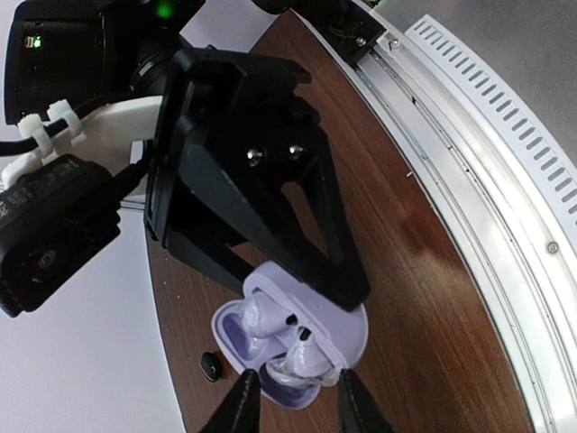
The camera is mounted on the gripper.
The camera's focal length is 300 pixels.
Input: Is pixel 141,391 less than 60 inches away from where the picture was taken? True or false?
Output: true
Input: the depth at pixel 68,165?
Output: roughly 3 inches
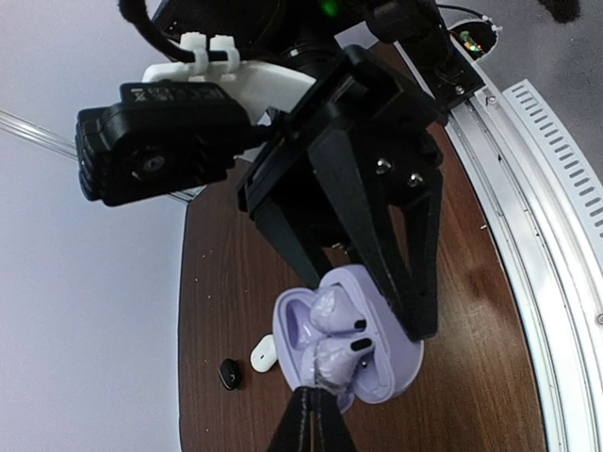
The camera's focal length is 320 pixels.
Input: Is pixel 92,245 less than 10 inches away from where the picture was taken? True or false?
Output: false
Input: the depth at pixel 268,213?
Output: roughly 5 inches
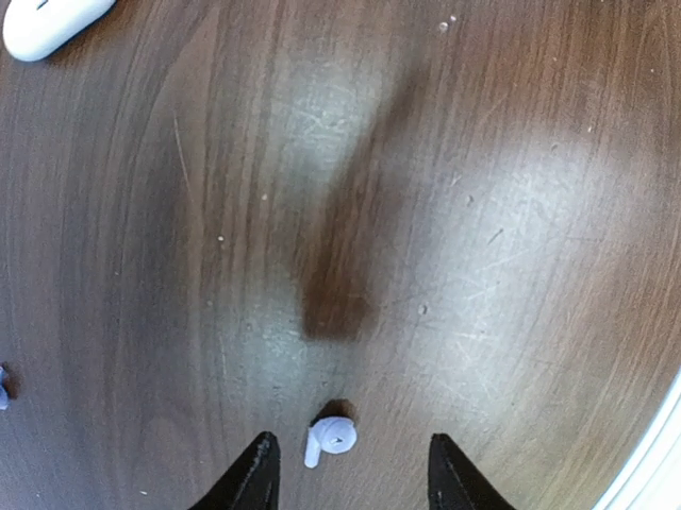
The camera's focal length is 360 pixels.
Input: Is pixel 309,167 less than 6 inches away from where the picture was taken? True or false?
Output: true
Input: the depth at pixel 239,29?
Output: roughly 4 inches
